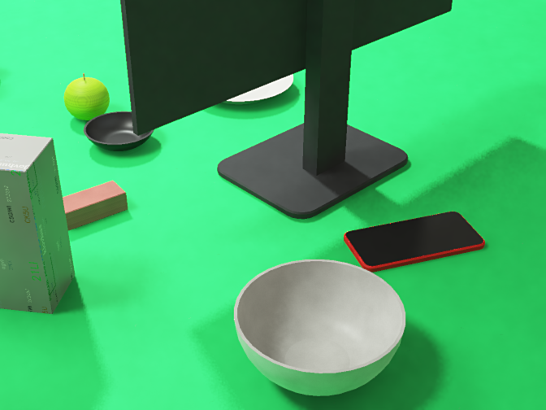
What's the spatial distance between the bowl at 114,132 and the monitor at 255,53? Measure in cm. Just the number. 31.9
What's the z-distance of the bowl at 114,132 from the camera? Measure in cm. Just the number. 115.6
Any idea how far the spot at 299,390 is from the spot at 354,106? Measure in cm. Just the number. 62.4
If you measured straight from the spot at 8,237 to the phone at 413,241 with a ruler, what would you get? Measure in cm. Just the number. 43.8
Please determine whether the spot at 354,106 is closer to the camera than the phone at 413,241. No.
